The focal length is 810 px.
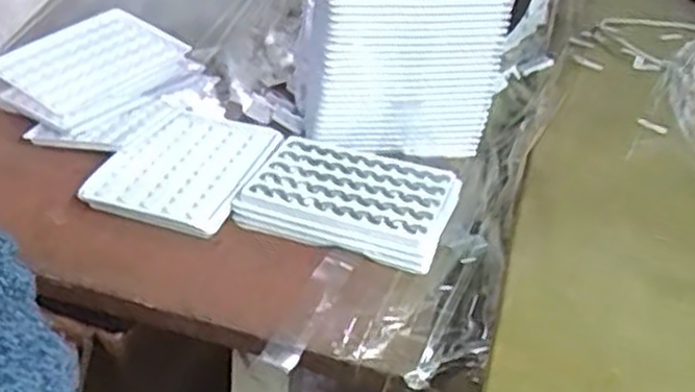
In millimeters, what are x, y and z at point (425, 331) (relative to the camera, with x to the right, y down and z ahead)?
(42, 73, 441)

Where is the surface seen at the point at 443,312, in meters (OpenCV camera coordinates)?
(0.053, 0.064, 0.450)

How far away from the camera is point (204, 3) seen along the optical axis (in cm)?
72.2

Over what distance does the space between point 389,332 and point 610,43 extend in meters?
0.399

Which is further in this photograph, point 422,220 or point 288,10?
point 288,10

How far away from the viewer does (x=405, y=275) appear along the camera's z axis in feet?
1.590

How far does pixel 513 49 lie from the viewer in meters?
0.765

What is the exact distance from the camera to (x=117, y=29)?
2.175ft

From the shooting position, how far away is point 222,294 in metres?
0.453

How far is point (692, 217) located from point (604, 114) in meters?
0.128

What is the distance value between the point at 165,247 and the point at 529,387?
0.239 meters

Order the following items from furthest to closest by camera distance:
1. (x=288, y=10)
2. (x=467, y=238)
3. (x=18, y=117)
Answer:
(x=288, y=10)
(x=18, y=117)
(x=467, y=238)

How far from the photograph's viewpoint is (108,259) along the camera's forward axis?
0.473 meters

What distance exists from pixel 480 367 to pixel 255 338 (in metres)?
0.119

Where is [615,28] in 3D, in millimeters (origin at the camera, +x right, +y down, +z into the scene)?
(240, -150, 733)

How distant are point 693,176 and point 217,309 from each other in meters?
0.284

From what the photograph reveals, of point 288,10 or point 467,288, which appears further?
point 288,10

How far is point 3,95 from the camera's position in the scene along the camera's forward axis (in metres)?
0.606

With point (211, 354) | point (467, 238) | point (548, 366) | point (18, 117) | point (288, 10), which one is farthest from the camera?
point (288, 10)

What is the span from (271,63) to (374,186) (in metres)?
0.211

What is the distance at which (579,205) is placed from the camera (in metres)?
0.476

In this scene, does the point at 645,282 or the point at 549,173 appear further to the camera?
the point at 549,173

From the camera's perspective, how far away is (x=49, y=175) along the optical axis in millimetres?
546
